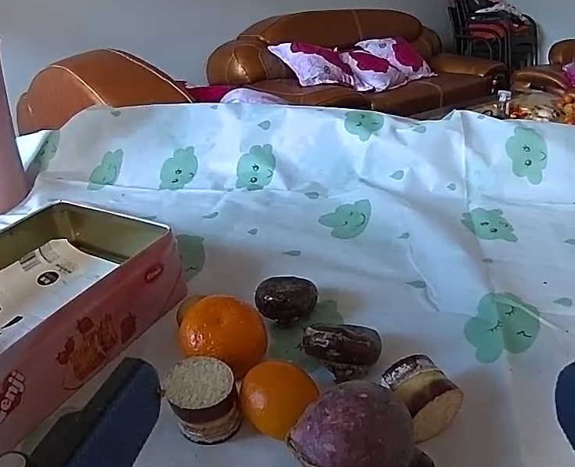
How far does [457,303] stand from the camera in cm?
29.2

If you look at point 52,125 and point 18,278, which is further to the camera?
point 52,125

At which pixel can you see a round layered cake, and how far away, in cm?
(204,398), 20.7 cm

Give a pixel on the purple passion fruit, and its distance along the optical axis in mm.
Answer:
(352,439), 165 mm

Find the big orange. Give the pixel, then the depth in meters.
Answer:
[221, 336], 0.243 meters

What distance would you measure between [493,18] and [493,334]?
426.7cm

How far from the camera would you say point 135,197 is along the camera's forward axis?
503mm

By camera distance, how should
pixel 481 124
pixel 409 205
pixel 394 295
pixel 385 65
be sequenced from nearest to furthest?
1. pixel 394 295
2. pixel 409 205
3. pixel 481 124
4. pixel 385 65

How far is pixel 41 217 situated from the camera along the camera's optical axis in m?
0.375

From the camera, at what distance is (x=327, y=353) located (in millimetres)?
237

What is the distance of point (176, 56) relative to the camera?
2696 millimetres

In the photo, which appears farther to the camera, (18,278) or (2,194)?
(2,194)

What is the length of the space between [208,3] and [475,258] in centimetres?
284.5

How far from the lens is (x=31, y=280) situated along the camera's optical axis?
1.169 ft

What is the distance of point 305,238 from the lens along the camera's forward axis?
395 mm

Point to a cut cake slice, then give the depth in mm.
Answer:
(424, 392), 197 mm

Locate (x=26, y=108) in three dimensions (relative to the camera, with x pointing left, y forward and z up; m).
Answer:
(1.116, 1.764, 0.508)

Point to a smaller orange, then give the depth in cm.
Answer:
(280,398), 20.7 cm

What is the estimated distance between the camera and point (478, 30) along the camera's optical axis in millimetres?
3716

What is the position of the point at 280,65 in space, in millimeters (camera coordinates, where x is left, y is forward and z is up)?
(60, 2658, 963)

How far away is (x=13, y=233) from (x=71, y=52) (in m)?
2.341

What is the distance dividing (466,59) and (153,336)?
374.0 cm
